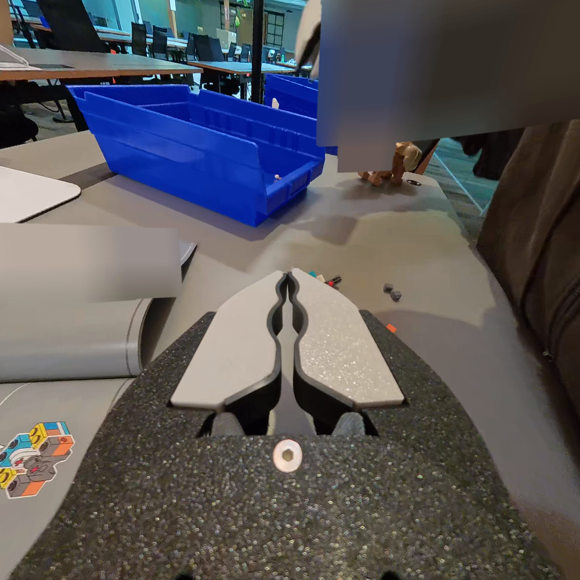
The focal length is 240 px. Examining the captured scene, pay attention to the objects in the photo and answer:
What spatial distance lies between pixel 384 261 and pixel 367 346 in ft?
0.85

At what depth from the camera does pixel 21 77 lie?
3.836ft

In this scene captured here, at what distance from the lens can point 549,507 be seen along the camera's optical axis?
5.80 inches

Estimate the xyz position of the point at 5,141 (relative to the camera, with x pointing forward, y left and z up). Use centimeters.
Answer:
(148.0, 173.0, 90.5)

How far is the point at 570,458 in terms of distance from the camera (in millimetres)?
170

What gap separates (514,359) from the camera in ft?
0.74

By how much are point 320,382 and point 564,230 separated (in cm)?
29.7

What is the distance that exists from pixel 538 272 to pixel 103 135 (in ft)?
1.81

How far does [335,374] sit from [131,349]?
0.14m

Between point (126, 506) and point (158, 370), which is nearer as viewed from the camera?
point (126, 506)

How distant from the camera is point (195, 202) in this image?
1.130 ft

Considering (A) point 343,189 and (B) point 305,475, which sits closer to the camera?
(B) point 305,475

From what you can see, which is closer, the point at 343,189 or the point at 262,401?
the point at 262,401

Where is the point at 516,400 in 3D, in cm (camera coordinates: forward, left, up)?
(19.7, -18.3, -8.9)

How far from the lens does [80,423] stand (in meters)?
0.12

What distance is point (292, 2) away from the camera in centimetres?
490.5

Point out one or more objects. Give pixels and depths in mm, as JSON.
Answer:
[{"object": "grey table", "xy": [392, 251], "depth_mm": 335}, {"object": "black pillar", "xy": [258, 47], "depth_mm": 1187}]

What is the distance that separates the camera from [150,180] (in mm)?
355
